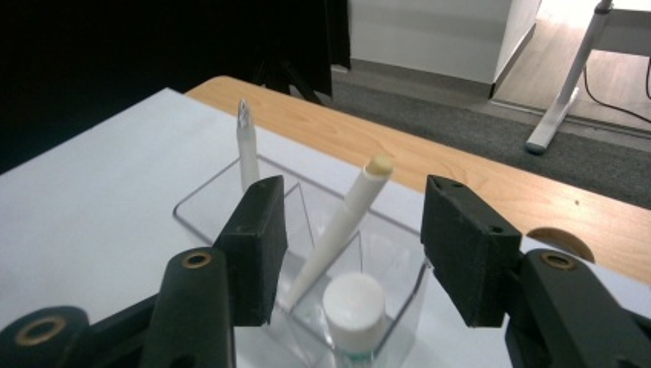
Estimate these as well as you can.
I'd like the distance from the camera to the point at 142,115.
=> Approx. 46.7 cm.
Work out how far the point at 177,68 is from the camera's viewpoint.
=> Approx. 115.2 cm.
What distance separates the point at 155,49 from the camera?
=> Approx. 106.6 cm.
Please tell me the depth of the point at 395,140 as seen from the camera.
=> Approx. 39.5 cm.
